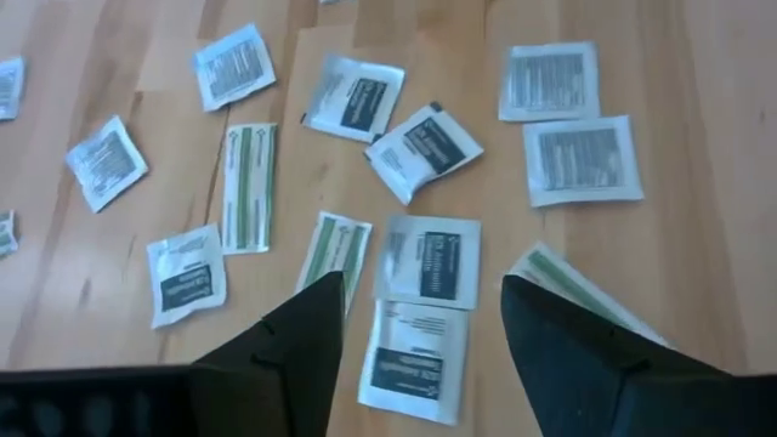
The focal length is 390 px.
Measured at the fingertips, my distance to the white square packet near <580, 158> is 15.3 cm.
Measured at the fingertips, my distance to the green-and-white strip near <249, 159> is 19.4 cm.
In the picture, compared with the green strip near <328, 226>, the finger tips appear lower.
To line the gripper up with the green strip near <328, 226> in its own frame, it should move 4.9 cm left and 2.9 cm down.
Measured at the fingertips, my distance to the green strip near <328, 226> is 13.9 cm.
